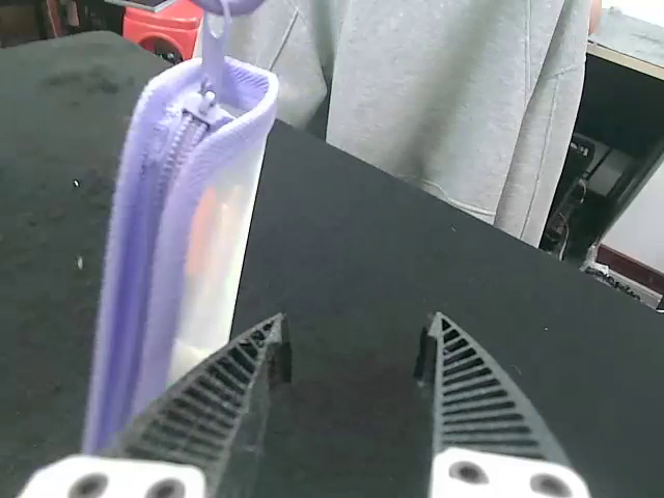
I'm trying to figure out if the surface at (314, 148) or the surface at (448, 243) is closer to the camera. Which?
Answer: surface at (448, 243)
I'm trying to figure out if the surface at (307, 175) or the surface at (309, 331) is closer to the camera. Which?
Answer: surface at (309, 331)
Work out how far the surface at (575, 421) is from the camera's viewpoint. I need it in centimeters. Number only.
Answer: 33.8
